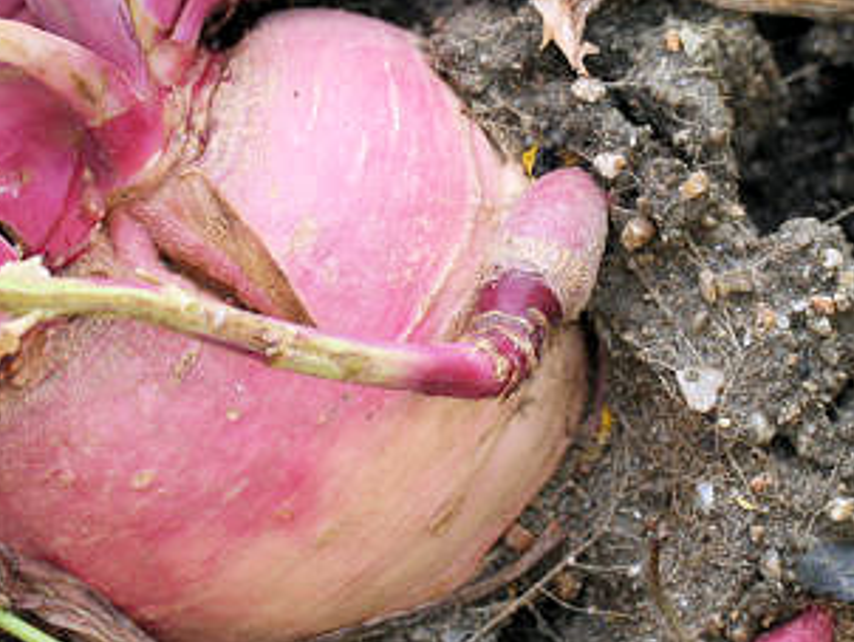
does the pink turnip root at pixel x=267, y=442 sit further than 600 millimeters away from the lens no
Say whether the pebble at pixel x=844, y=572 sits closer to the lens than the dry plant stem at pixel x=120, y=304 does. no
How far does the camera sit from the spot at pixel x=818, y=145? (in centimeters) 52.1 centimeters
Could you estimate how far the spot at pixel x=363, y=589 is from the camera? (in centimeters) 45.4 centimeters
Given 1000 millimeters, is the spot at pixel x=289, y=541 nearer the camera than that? yes
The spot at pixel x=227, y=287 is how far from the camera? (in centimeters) 43.1 centimeters
